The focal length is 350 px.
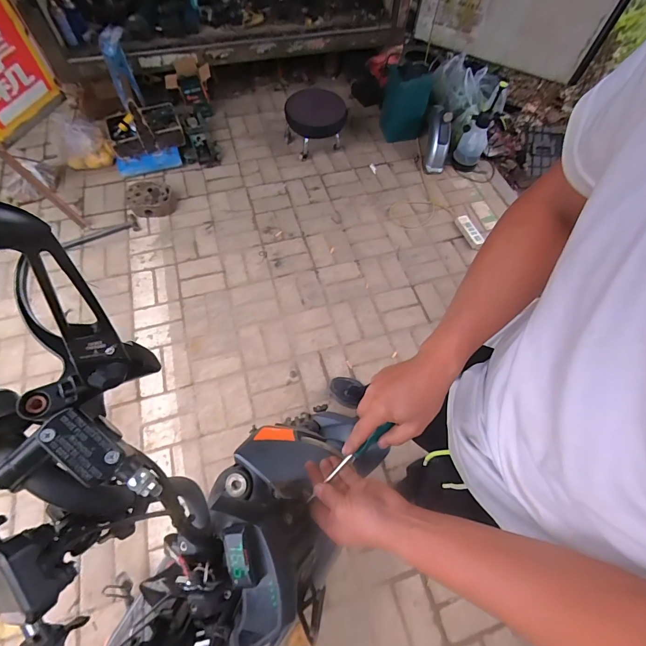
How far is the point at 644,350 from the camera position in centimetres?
22.1

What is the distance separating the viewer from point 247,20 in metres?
1.78

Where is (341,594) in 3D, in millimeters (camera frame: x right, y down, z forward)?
(54, 811, 1059)

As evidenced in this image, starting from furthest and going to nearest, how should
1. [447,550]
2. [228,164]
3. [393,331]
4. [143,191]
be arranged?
[228,164]
[143,191]
[393,331]
[447,550]

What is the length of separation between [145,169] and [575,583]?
2049 millimetres

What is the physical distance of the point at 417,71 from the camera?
1741 mm

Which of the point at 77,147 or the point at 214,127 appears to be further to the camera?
the point at 214,127

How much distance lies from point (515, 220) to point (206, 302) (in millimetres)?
1308

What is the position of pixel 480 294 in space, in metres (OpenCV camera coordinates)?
(0.169, -0.030, 0.380)

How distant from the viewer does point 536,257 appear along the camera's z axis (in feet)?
1.15

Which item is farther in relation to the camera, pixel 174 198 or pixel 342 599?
pixel 174 198

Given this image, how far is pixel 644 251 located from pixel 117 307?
1.63 m

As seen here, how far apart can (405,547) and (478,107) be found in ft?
6.99

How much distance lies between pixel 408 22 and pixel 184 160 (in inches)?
58.06

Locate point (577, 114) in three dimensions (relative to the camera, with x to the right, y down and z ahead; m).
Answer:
(0.230, -0.189, 0.319)

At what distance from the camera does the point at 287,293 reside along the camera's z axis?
1.52 metres

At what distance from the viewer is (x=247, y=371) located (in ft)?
4.43

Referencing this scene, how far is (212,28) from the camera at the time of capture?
5.782 ft

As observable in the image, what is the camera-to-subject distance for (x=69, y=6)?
1626mm

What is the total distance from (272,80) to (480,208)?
4.493ft

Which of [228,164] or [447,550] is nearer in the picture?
[447,550]

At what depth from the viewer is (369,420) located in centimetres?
40.1

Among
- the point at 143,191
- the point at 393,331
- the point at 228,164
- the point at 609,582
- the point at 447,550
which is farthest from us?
the point at 228,164
